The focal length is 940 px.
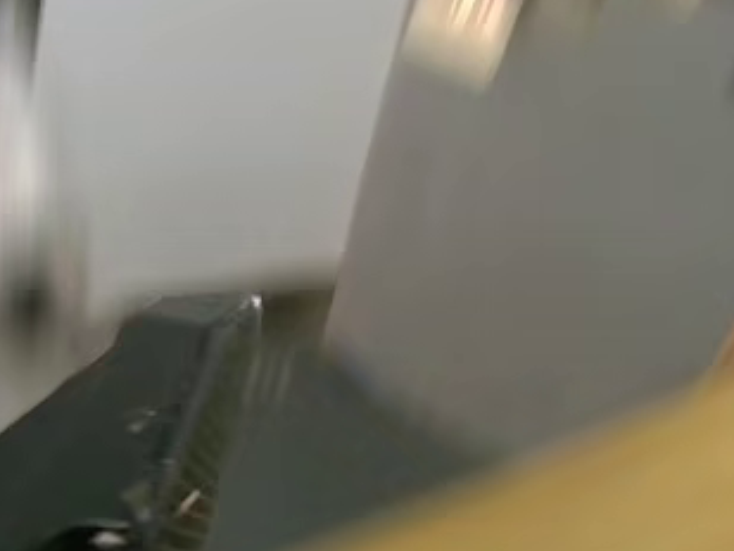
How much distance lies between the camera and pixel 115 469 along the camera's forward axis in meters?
0.067

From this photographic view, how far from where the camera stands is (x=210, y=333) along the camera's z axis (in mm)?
84

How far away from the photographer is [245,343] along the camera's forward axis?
92mm

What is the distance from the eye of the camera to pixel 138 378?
76 mm

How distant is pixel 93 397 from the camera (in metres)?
0.074
